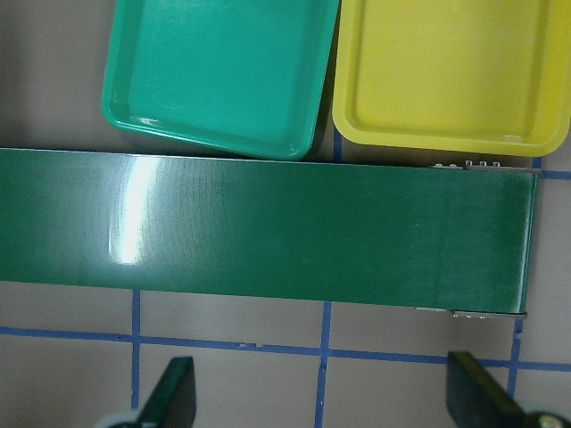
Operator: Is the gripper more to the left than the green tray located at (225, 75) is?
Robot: no
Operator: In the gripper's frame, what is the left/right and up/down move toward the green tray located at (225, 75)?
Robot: 8.8cm to the left and 18.6cm up
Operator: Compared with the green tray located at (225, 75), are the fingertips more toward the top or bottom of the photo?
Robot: bottom
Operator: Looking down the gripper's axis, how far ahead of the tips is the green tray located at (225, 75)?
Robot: 36.2cm
